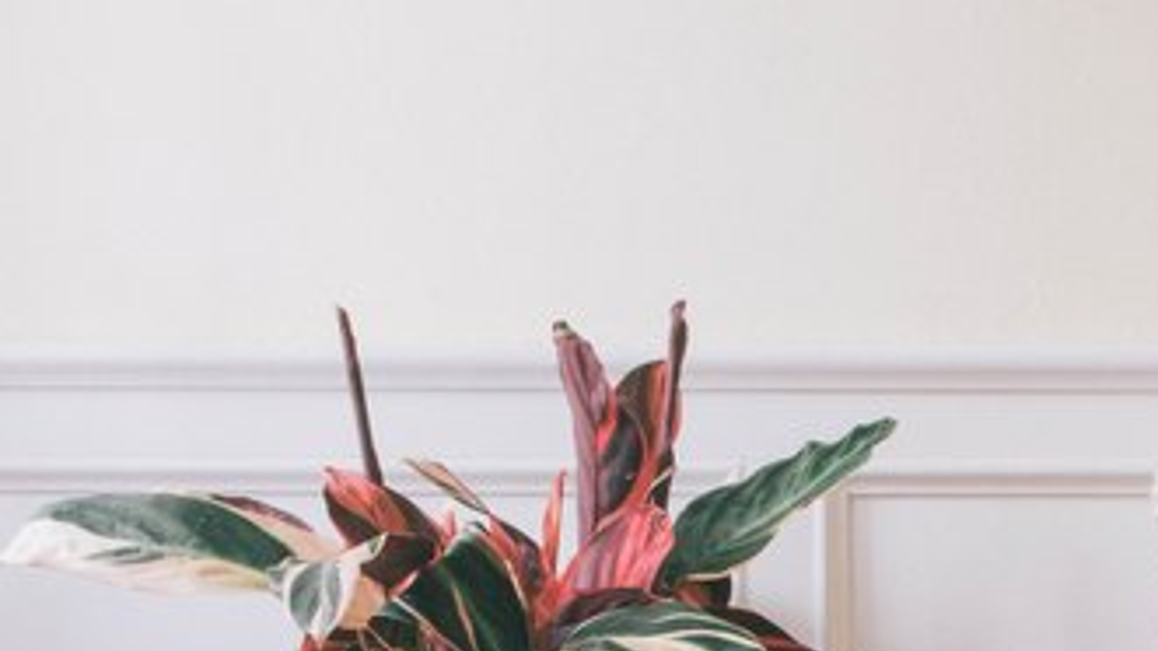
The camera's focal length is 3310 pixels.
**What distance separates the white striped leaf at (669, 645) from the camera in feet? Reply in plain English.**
It's about 5 feet away.

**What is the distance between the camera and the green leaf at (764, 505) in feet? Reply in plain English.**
Approximately 6 feet.

